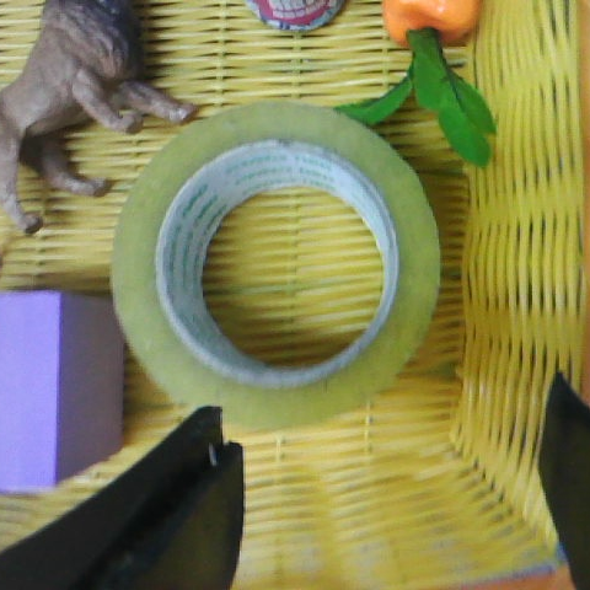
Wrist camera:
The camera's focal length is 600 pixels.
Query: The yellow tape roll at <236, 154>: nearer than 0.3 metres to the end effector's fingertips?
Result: yep
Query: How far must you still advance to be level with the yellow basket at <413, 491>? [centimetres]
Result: 9.4
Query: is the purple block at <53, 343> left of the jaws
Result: yep
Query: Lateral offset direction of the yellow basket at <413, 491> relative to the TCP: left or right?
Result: right
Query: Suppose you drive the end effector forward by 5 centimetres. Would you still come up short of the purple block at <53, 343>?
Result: yep
